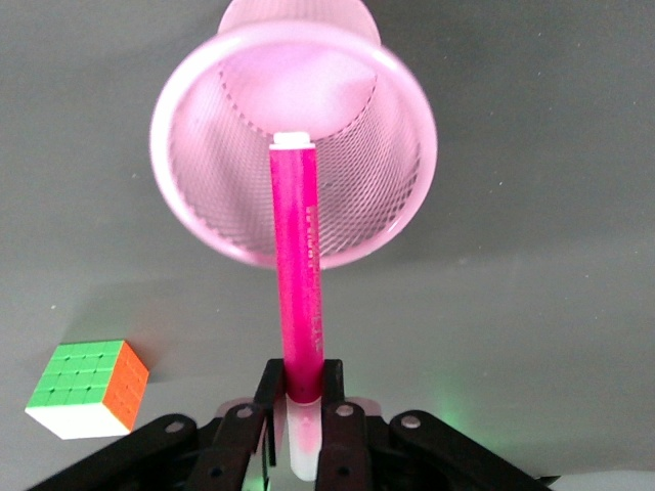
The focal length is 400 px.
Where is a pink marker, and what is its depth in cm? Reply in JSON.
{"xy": [292, 152], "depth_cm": 12.4}
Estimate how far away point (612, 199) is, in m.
0.266
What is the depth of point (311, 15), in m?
0.131
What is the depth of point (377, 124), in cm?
18.5
